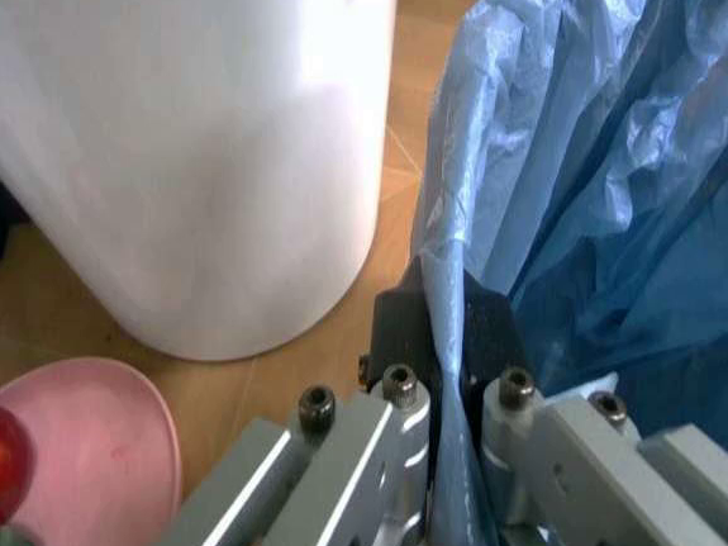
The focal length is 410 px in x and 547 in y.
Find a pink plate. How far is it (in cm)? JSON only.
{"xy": [104, 494], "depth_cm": 34.7}
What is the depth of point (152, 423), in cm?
36.9
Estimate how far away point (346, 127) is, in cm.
30.1
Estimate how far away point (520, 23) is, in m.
0.13
